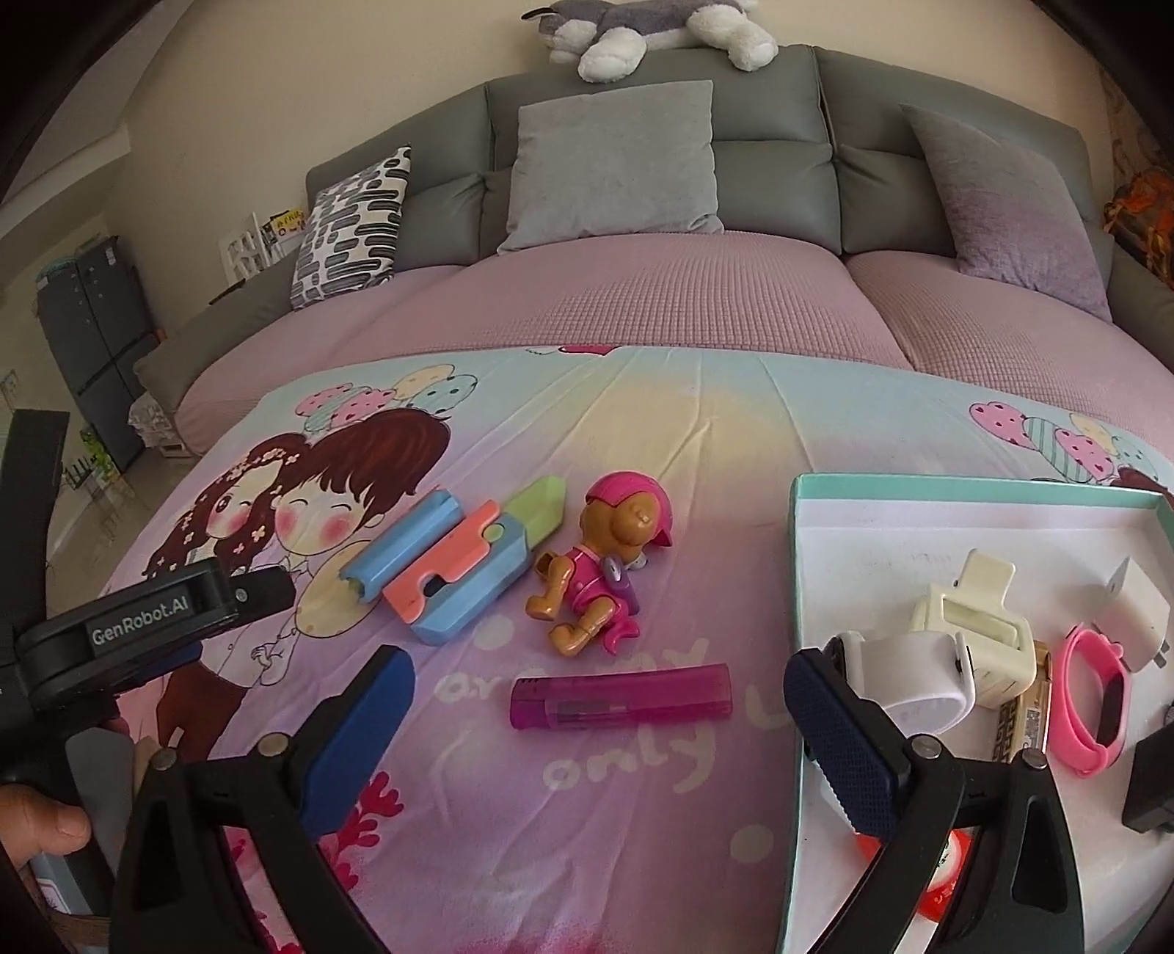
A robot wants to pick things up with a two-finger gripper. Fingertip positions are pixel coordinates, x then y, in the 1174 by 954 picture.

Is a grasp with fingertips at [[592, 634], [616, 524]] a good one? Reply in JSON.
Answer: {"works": false, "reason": "too_narrow"}

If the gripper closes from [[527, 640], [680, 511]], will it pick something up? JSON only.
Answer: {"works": true}

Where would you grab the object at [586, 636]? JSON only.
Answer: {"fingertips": [[549, 556], [668, 594]]}

